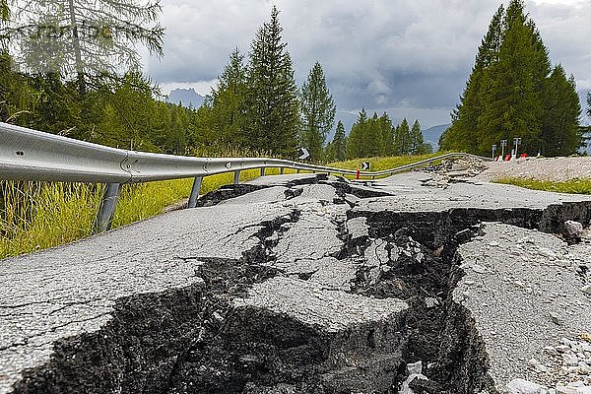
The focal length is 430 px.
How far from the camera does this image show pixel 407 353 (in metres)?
2.07

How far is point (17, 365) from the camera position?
119 centimetres

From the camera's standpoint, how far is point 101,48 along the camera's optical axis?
37.4ft

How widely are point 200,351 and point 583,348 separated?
67.9 inches

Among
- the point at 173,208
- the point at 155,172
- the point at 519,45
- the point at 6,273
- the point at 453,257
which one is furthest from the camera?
the point at 519,45

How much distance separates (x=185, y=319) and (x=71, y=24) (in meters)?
11.8

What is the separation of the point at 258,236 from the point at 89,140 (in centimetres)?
684

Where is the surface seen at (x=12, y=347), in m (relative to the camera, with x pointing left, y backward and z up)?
(0.86, -1.30, -0.46)

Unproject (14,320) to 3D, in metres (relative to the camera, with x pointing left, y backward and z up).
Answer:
(0.99, -1.50, -0.43)

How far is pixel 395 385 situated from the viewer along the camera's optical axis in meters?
1.87

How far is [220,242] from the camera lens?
9.96 feet

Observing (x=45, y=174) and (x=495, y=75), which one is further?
(x=495, y=75)

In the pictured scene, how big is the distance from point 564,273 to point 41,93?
9.17 metres

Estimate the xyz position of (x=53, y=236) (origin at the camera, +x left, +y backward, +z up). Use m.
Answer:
(1.74, -3.06, -0.29)

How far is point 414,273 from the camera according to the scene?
3.05 meters

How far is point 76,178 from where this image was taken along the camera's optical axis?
9.77 ft

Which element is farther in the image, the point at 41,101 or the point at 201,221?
the point at 41,101

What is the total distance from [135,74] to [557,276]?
1159 centimetres

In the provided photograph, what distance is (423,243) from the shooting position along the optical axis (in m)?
3.64

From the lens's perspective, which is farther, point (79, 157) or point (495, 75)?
point (495, 75)

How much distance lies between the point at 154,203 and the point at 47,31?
8.30 meters

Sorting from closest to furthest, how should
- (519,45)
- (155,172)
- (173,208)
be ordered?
1. (155,172)
2. (173,208)
3. (519,45)

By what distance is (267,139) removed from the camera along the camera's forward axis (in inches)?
1309
